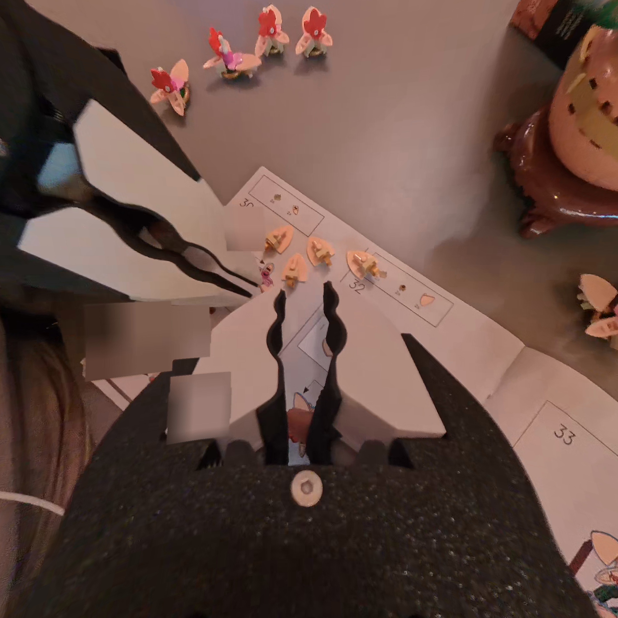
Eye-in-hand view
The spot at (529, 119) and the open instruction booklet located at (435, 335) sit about 13.0 centimeters from each other.
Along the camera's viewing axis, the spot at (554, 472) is 12.6 centimeters out.
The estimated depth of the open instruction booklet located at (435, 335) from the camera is 14.7 centimeters.
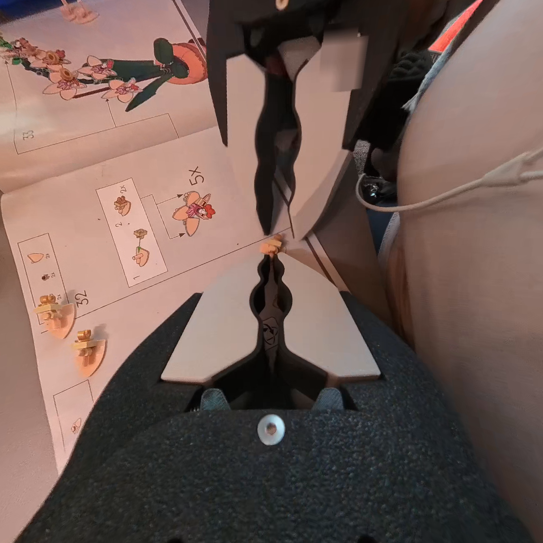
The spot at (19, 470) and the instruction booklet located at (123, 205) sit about 15.0 centimeters from each other.
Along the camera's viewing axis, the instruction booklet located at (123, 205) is 15.4 centimeters out.
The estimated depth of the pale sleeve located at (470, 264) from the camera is 8.0 centimeters.
